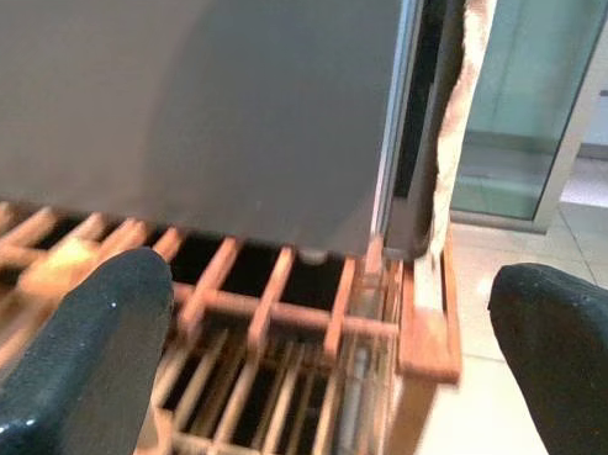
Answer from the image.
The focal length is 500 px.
Q1. Estimate how far from the lens the surface at (411, 343) is.
A1. approximately 309 millimetres

Q2. Say which is more distant from the camera: the surface at (269, 54) or the surface at (78, 373).
A2. the surface at (269, 54)

Q3. Where along the depth axis is the surface at (275, 172), counting from the camera?
A3. approximately 333 millimetres

